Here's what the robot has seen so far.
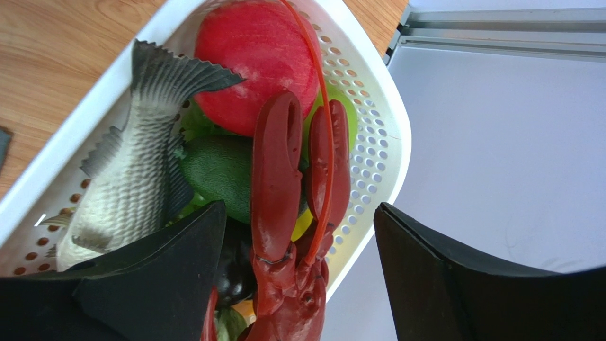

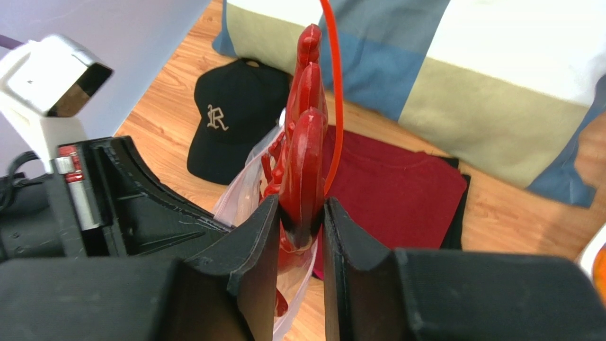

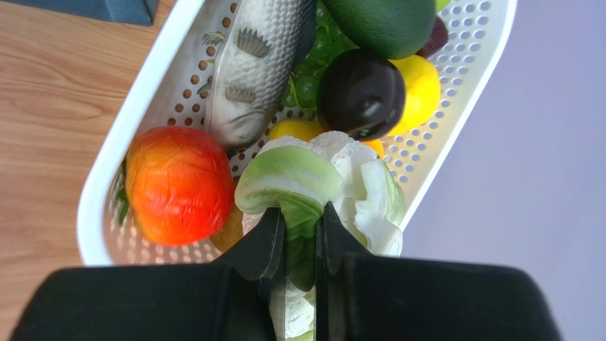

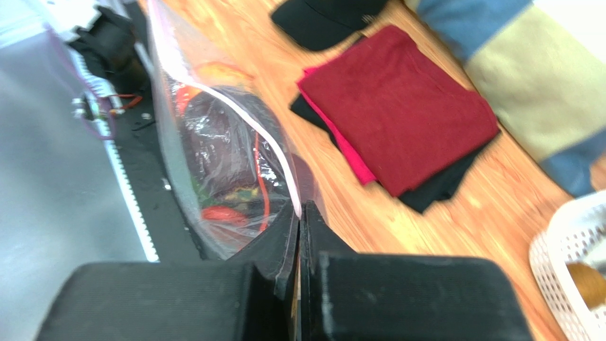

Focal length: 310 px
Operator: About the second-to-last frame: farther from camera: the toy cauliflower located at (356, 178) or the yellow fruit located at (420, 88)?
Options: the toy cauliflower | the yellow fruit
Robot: the yellow fruit
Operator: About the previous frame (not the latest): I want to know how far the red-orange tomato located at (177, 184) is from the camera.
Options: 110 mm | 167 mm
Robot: 167 mm
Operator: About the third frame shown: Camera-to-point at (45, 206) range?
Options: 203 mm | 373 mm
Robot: 203 mm
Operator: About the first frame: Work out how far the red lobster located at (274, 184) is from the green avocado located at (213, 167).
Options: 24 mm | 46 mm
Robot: 46 mm
